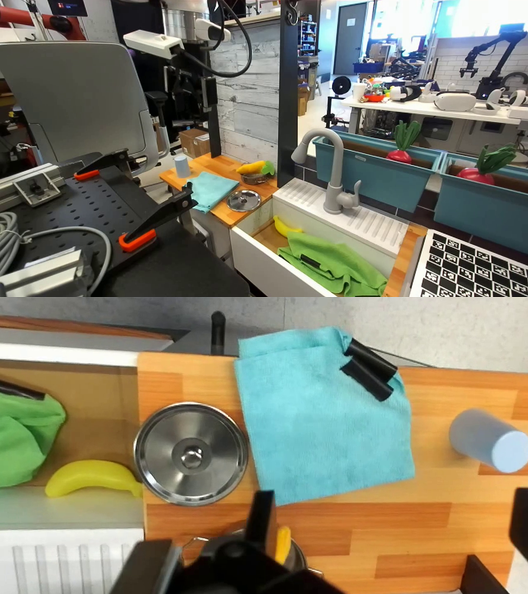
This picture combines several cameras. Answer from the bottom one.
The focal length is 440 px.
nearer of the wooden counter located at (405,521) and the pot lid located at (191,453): The pot lid.
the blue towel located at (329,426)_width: 156mm.
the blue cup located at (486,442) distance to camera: 403mm.
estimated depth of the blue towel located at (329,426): 424mm.
